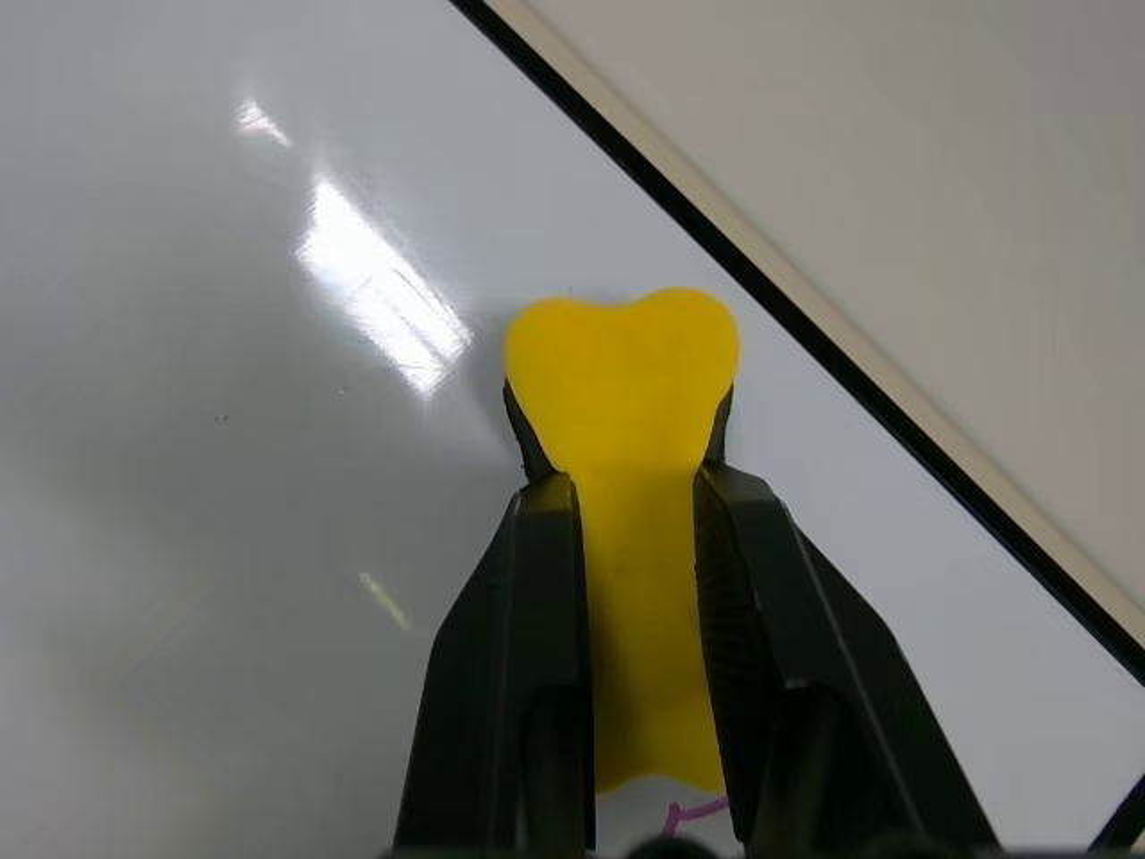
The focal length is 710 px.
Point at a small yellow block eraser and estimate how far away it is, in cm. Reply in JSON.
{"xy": [618, 385], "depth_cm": 10.0}
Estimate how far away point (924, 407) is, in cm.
12.2
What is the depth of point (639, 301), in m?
0.104
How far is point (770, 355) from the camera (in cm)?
11.8
